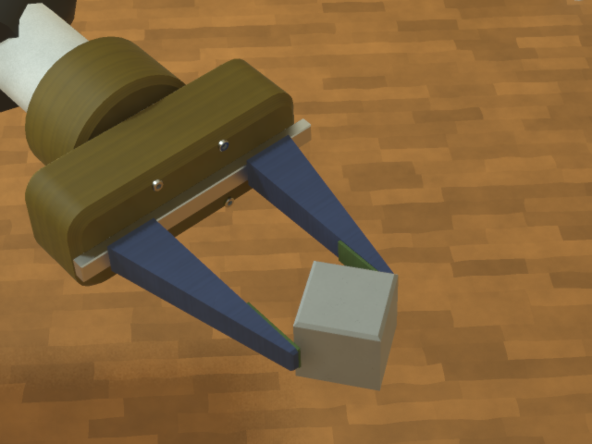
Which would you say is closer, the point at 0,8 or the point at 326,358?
the point at 326,358

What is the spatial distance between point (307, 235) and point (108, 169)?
42.75 inches

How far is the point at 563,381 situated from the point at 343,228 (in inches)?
38.06

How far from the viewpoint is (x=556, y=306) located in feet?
5.16

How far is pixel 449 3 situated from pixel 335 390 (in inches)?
29.79

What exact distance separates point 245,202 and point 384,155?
0.19 meters

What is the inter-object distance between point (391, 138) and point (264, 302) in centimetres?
33.3

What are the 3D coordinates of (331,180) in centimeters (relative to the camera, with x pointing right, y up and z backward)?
(4.3, 5.0, -173.2)

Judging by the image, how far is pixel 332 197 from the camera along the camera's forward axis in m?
0.58

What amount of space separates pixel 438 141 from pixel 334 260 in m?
0.26

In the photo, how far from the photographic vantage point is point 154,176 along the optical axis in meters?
0.58

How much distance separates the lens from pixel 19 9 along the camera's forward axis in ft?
2.12

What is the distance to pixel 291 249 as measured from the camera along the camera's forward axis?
5.379ft

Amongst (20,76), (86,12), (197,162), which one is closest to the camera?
(197,162)

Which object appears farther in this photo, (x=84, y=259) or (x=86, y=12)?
(x=86, y=12)

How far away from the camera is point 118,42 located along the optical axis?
620 mm

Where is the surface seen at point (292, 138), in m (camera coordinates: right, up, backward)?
(-0.001, 0.036, -0.612)

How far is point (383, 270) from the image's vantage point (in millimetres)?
557

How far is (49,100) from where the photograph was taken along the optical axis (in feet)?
1.98

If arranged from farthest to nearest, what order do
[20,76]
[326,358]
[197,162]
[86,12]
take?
[86,12]
[20,76]
[197,162]
[326,358]

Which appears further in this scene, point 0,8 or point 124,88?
point 0,8

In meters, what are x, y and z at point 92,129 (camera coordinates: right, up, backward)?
(-0.084, 0.038, -0.592)

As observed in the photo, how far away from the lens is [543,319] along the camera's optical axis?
61.32 inches
